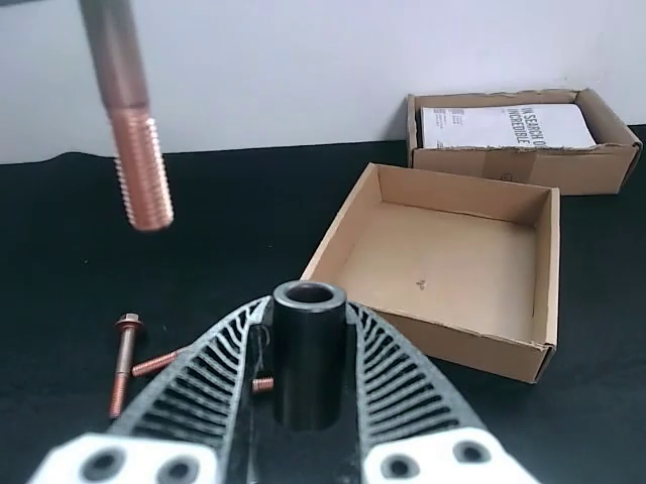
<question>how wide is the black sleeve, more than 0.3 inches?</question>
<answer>yes</answer>
